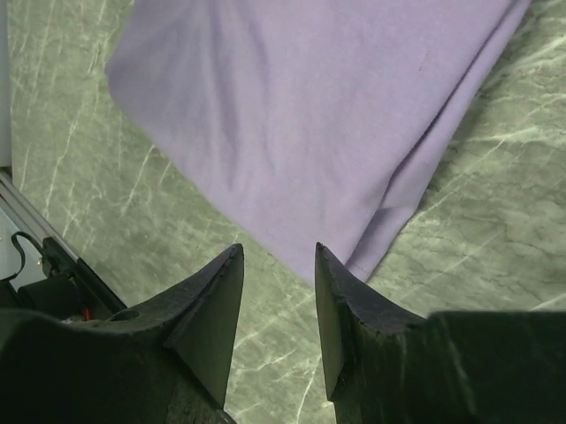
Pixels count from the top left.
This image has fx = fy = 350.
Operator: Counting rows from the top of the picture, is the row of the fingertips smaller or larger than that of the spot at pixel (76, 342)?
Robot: Smaller
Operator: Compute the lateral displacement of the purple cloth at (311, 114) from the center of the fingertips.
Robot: Right by 1.7 cm
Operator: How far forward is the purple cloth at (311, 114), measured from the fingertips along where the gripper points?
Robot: 9.3 cm
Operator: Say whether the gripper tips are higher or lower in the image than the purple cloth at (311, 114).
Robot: Lower
